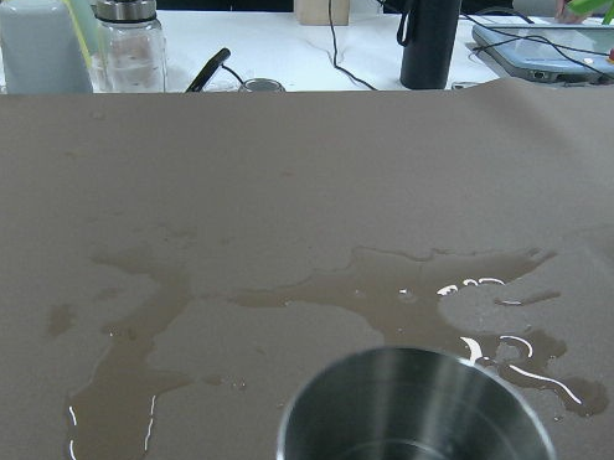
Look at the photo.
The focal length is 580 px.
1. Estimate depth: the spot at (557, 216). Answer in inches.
roughly 15.0 inches
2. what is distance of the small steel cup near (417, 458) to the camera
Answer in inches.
roughly 5.3 inches
